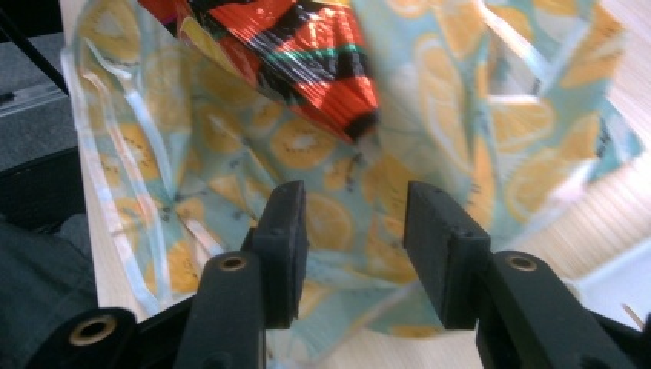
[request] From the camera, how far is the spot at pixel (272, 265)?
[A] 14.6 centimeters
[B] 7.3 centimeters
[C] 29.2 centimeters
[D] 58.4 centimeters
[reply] [B]
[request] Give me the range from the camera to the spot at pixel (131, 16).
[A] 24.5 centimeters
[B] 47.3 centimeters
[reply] [A]
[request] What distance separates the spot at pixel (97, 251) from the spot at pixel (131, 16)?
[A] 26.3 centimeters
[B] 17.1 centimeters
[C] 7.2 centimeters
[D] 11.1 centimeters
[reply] [B]
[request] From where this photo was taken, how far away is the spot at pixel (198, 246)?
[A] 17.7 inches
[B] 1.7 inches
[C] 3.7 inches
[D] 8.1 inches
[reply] [D]
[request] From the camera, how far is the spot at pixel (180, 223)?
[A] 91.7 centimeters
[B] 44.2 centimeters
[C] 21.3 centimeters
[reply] [C]
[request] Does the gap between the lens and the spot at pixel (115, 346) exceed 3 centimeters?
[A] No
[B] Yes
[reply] [B]
